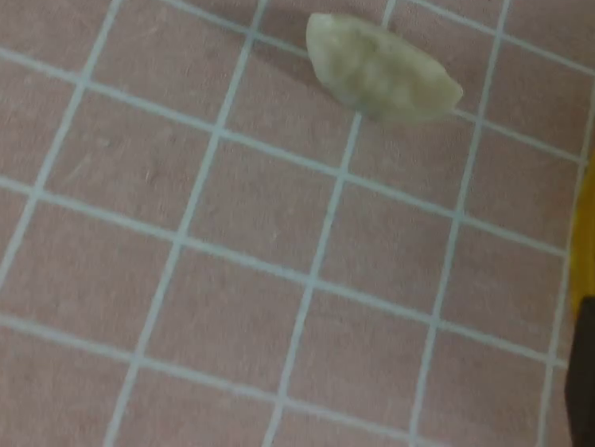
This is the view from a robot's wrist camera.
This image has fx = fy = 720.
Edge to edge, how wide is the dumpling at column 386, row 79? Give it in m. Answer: approximately 0.032 metres
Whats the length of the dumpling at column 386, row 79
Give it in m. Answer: approximately 0.062 metres
